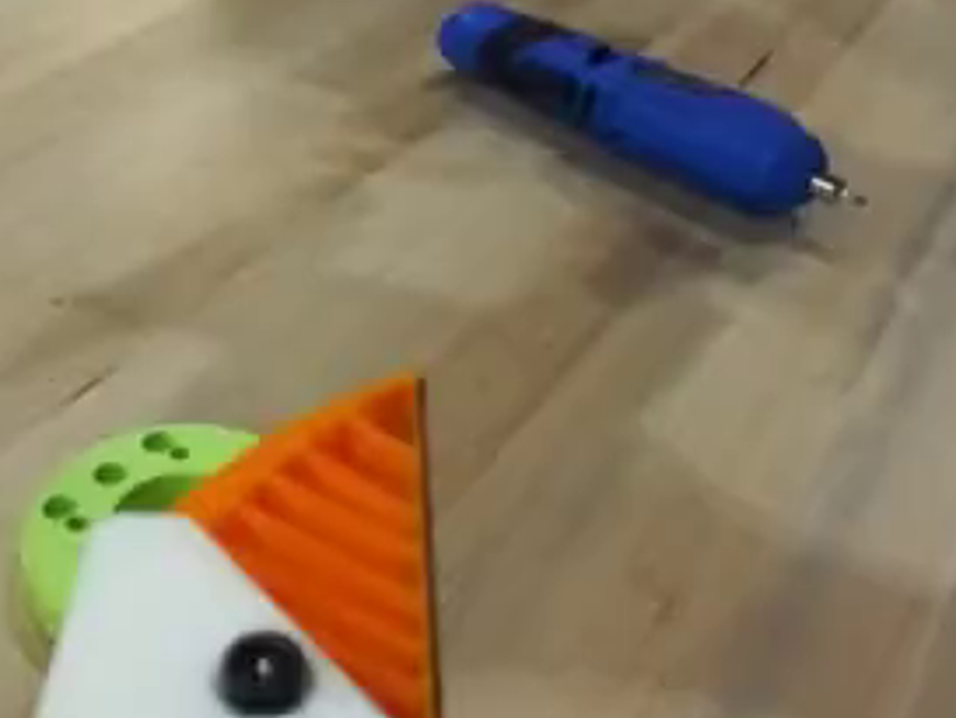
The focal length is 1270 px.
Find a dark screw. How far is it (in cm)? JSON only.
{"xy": [267, 677], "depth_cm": 13.6}
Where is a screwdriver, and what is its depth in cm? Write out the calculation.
Pixel: (688, 124)
Edge pixels: (630, 163), (671, 70)
Apparent span = sqrt((671 - 630)**2 + (163 - 70)**2) = 102 px
Physical span ~ 4.4 cm
Depth = focal length * physical span / apparent span = 1270 * 4.4 / 102 = 54.8 cm
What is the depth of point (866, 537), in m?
0.41
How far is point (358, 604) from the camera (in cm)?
15.8
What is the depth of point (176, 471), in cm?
38.8
